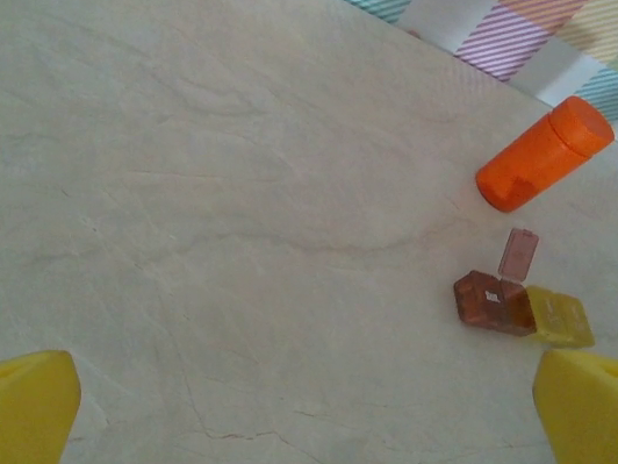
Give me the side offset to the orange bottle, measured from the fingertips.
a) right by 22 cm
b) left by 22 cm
a)
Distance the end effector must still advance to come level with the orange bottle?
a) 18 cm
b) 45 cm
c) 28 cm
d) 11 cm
c)
